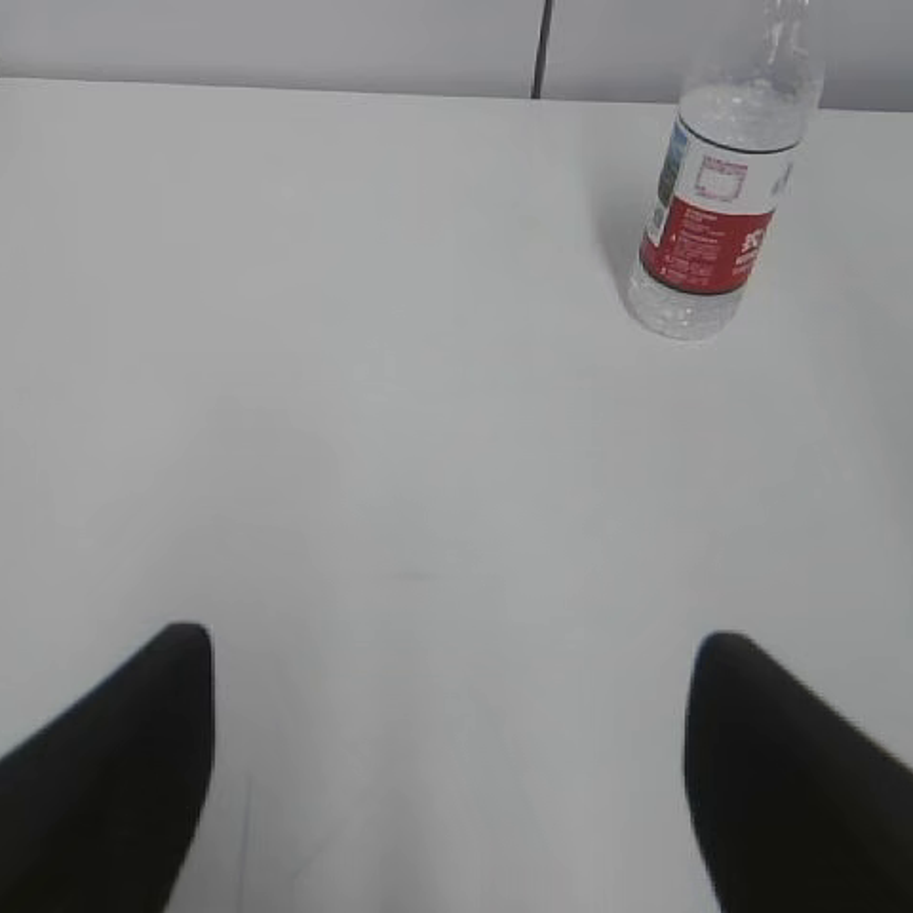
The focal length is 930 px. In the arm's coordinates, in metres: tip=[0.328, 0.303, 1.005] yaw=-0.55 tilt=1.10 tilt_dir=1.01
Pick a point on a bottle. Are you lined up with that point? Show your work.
Bottle: pixel (750, 99)
Going straight down, the gripper lands: below the picture
Error right in the picture ≈ 0.133 m
Error up in the picture ≈ 0.334 m
Picture right, in the arm's axes = (cos(yaw), sin(yaw)) = (cos(-0.55), sin(-0.55)) = (0.853, -0.523)
Picture up, in the arm's axes = (-sin(yaw), cos(yaw)) = (0.523, 0.853)
Move = error right * picture right + error up * picture up = 0.133 * (0.853, -0.523) + 0.334 * (0.523, 0.853) = (0.288, 0.215) m
Target = tip + move = (0.328, 0.303) + (0.288, 0.215) = (0.616, 0.518) m
Length of the move = sqrt(0.288^2 + 0.215^2) = 0.359 m
Lined up (within 0.02 m)? 0.359 >= 0.02, so no
